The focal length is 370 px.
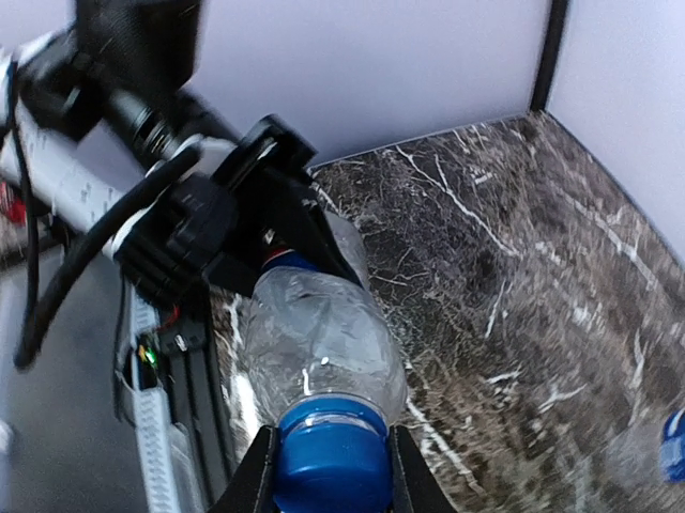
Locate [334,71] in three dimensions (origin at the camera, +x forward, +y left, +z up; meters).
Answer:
(0.522, -0.003, 0.290)

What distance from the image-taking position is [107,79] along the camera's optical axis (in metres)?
0.151

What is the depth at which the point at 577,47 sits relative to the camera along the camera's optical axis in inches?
19.96

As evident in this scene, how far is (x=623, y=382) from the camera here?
1.116ft

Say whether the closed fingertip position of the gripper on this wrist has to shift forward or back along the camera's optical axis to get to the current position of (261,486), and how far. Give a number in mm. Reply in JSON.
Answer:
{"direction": "back", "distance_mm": 29}

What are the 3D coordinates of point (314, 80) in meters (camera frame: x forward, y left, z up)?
(0.526, 0.028, 0.275)

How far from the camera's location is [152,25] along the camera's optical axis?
0.120 m

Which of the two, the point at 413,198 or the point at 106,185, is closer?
the point at 106,185

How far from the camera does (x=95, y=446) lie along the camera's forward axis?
372mm

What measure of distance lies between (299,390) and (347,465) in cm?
3.0

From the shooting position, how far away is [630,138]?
0.471 metres

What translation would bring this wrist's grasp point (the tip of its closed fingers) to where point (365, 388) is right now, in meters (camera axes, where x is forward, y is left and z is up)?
(0.005, -0.009, 0.015)

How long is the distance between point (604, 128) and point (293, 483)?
748mm

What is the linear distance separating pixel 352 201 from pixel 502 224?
0.746ft

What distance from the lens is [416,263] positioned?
47.7 centimetres

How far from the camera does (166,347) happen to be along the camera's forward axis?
439 mm

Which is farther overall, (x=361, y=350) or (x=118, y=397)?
(x=118, y=397)

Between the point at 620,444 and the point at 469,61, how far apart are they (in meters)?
0.640

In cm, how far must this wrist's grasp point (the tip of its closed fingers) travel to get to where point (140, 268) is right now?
7.4

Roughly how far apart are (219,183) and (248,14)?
391mm

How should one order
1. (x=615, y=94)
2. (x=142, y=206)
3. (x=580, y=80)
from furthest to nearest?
(x=580, y=80) > (x=615, y=94) > (x=142, y=206)

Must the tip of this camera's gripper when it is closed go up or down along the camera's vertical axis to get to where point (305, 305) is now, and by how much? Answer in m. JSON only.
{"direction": "up", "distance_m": 0.034}

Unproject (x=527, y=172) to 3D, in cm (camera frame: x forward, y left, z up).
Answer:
(54.7, -32.8, 14.2)

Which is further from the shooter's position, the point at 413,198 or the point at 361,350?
the point at 413,198

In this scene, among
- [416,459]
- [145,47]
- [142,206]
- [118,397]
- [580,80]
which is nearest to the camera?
[416,459]

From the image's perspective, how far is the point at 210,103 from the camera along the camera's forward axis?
501mm

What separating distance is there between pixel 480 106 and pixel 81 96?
692 millimetres
